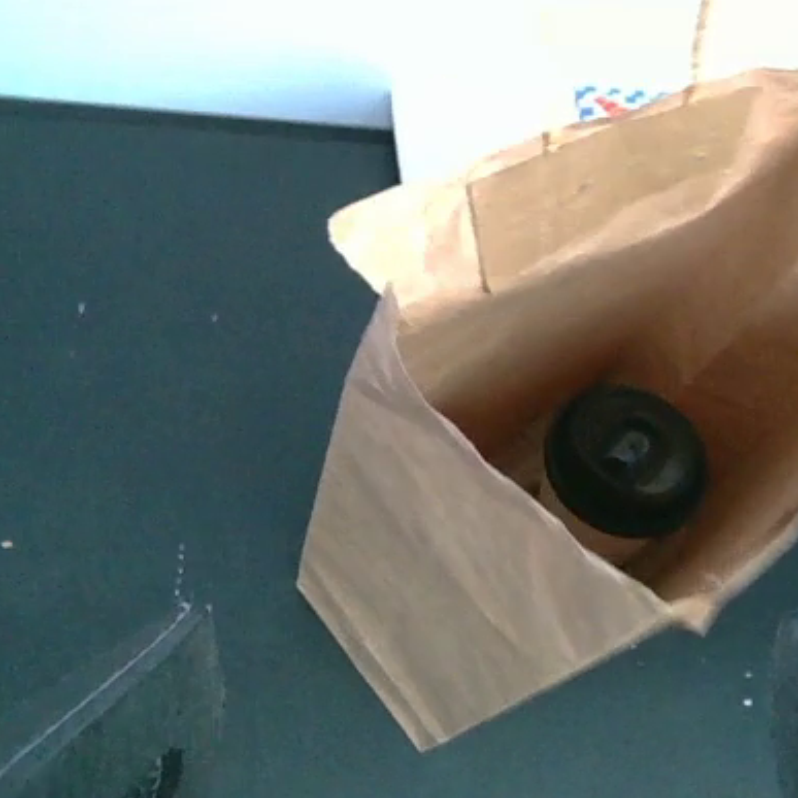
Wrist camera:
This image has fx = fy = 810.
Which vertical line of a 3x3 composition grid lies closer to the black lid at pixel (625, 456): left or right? right
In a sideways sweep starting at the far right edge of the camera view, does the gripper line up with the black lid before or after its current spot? before
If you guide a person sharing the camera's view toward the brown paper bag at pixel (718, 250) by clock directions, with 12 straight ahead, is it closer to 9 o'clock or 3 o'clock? 3 o'clock
